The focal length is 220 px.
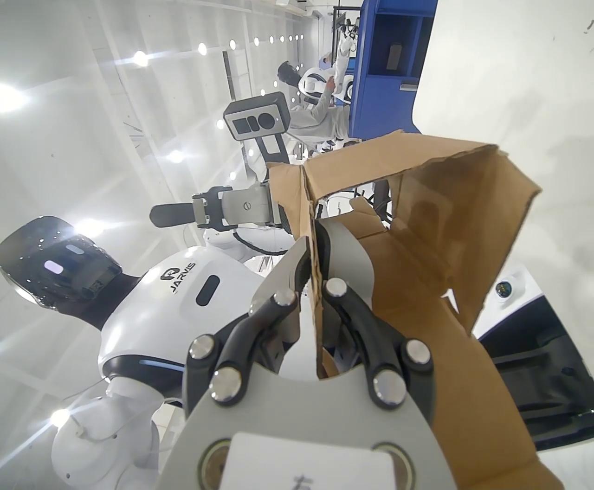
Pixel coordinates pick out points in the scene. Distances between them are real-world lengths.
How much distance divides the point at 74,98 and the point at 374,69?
4.03m

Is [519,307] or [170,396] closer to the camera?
[170,396]

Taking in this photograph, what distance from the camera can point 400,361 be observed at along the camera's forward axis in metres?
0.07

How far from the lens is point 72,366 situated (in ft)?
9.45

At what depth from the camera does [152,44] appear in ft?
11.61

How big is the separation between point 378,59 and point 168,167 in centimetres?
431.0

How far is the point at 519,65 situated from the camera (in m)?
0.25

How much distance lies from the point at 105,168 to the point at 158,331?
4.18m

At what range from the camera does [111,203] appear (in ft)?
10.90

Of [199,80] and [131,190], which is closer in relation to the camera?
[131,190]

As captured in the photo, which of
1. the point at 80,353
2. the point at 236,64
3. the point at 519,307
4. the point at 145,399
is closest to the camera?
the point at 145,399

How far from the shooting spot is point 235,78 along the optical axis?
210.92 inches

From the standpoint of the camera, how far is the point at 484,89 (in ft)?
1.04

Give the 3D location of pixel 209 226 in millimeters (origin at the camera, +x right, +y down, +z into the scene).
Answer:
(-102, -13, 240)

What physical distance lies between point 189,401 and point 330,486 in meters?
0.04

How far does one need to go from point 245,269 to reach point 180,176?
187.90 inches

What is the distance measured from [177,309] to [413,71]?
1401 mm

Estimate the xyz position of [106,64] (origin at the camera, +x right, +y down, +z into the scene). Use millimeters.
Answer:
(-2981, -2622, 2988)

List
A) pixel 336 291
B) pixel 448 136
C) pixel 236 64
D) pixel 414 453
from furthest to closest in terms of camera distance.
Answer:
pixel 236 64, pixel 448 136, pixel 336 291, pixel 414 453

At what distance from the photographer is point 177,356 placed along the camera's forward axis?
0.34 meters

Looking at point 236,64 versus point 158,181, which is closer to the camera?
point 158,181

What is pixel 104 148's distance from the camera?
3159mm

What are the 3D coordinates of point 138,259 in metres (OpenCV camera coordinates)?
(-2.897, 0.361, 3.780)
